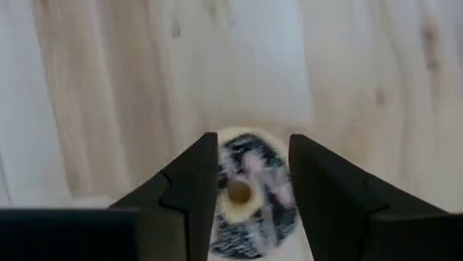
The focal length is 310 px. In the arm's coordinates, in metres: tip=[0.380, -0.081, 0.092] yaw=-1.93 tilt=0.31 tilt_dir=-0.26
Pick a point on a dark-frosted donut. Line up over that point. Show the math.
Dark-frosted donut: at (248, 198)
Going straight down, the gripper lands at: (245, 113)
Error right in the image ~ 0.001 m
Error up in the image ~ -0.049 m
Image right, in the arm's axes = (cos(yaw), sin(yaw)) = (cos(-1.93), sin(-1.93)) = (-0.352, -0.936)
Image up, in the arm's axes = (-sin(yaw), cos(yaw)) = (0.936, -0.352)
Move = error right * image right + error up * image up = 0.001 * (-0.352, -0.936) + (-0.049) * (0.936, -0.352) = (-0.046, 0.016) m
Goal = tip + move = (0.380, -0.081) + (-0.046, 0.016) = (0.334, -0.065) m
Length of the move = sqrt((-0.046)**2 + 0.016**2) = 0.049 m
Lined up to begin with (within 0.02 m)? 0.049 >= 0.02, so no
